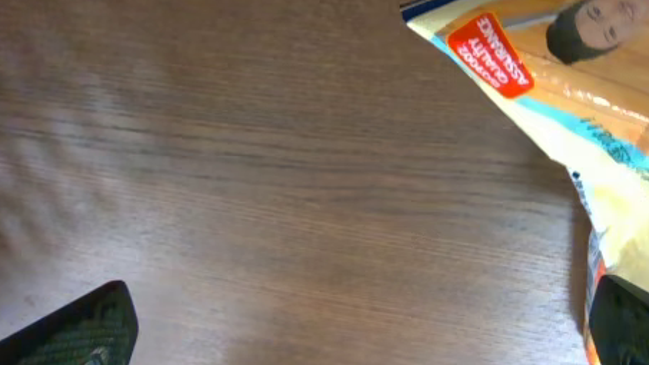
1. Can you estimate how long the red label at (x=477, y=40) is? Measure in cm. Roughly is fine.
3 cm
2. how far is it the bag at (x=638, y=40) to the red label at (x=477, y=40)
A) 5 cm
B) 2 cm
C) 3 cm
A) 5 cm
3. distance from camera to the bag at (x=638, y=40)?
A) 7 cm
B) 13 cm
B) 13 cm
